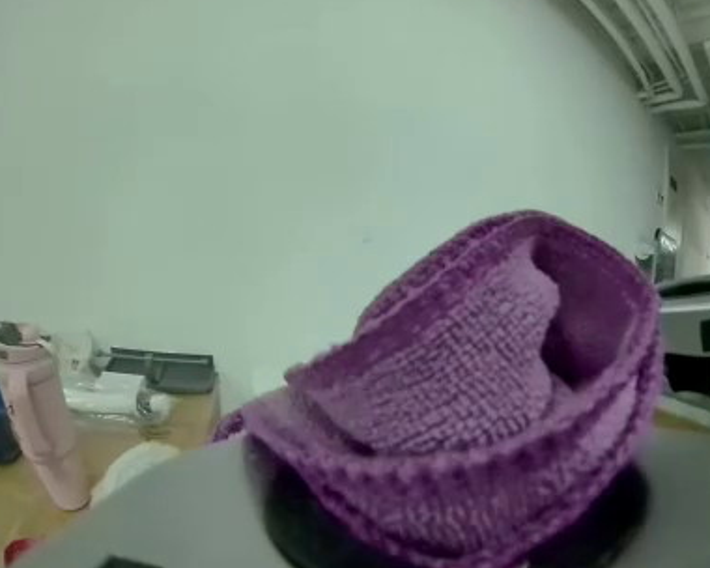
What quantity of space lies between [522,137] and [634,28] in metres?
1.478

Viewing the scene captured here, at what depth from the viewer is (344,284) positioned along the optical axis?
864 mm

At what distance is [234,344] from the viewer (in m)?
0.809

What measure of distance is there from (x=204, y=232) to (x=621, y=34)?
92.40 inches

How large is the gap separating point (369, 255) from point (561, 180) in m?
1.043

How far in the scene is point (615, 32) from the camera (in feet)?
2.599

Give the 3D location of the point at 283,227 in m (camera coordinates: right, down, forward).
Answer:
(-0.201, -0.153, 0.789)

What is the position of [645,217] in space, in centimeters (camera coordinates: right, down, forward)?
(224.8, -49.1, 141.1)

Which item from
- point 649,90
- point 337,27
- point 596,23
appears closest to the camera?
point 337,27

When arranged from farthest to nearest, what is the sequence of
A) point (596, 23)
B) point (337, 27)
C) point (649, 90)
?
point (649, 90) → point (596, 23) → point (337, 27)

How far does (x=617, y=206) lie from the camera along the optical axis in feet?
4.105

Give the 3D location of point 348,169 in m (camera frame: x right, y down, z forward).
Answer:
(-0.030, -0.336, 0.803)

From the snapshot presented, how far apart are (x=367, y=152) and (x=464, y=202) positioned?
0.393 meters

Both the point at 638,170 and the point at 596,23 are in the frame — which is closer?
the point at 596,23

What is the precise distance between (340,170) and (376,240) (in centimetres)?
23.4

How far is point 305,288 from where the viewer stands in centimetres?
83.6

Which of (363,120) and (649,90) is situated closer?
(363,120)

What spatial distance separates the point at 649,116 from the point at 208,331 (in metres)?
3.249

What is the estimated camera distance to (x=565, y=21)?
2.909 feet

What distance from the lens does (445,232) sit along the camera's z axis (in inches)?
36.43

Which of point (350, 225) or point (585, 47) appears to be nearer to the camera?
point (350, 225)

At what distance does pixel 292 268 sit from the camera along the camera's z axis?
0.817m

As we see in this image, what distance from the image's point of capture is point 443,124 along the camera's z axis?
850 mm
